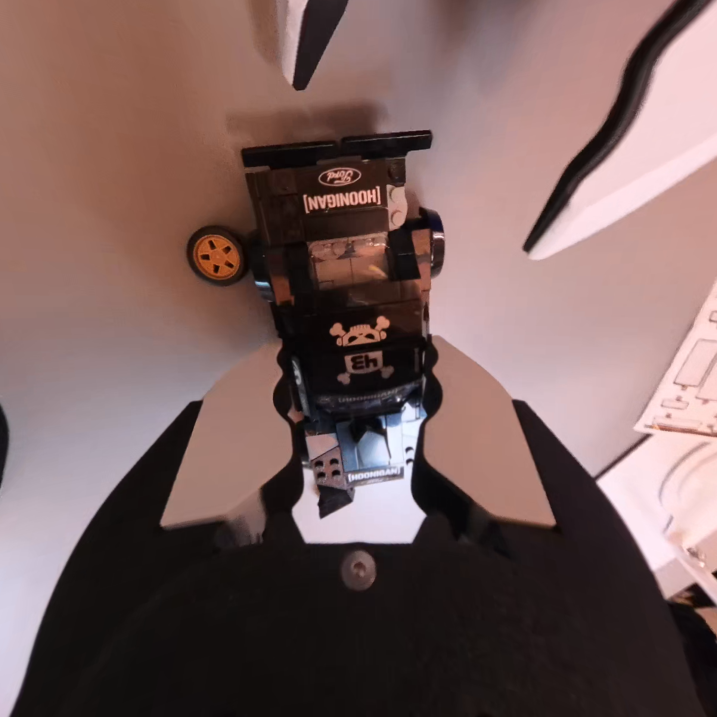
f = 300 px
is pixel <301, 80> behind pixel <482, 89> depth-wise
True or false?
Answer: false
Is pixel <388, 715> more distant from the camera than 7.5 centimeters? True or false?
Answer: false
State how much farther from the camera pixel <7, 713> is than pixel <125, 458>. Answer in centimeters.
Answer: Just about 8.2 centimeters.
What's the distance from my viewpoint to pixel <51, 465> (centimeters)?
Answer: It's 16.5 centimeters away.
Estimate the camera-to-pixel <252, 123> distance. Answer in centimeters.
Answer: It's 11.9 centimeters away.
